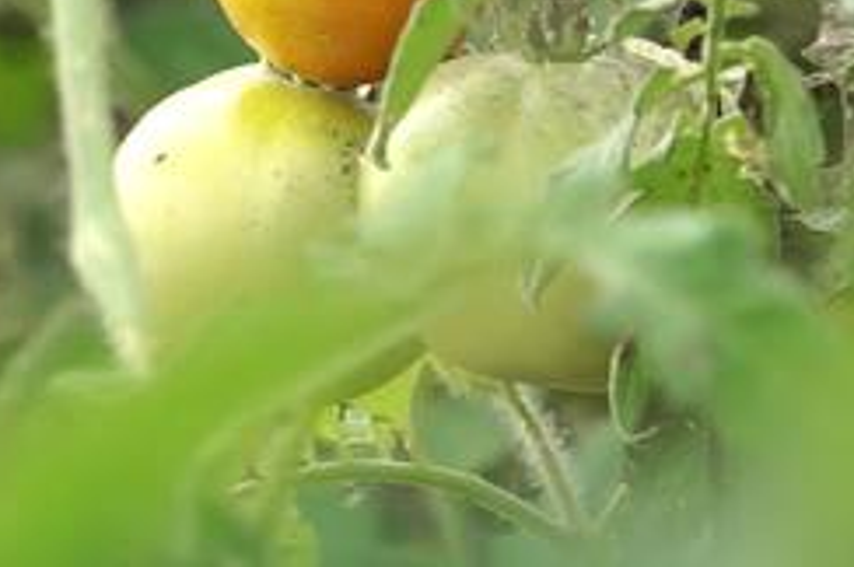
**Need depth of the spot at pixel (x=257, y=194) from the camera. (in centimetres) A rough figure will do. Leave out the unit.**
100

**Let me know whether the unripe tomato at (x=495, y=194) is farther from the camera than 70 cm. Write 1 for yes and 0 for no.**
1

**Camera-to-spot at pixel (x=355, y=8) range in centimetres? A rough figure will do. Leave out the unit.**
102

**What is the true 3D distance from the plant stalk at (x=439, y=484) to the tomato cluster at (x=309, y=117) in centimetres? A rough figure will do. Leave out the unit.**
7

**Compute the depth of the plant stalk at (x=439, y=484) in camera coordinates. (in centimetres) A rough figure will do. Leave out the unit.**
100

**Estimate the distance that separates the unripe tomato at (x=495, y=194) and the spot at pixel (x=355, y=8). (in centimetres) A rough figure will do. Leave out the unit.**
8

